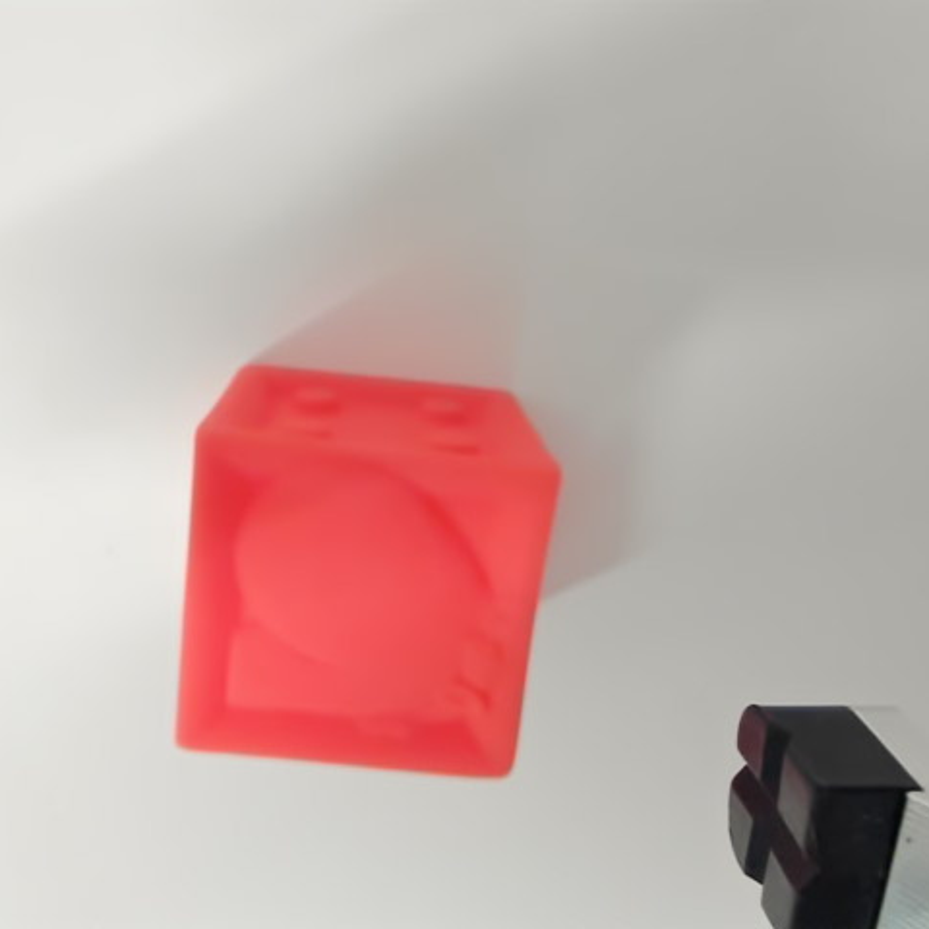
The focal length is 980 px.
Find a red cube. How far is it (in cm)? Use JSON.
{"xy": [372, 533], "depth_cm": 14.8}
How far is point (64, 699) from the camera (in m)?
0.209
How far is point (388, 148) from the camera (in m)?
0.176
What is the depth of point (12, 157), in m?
0.177
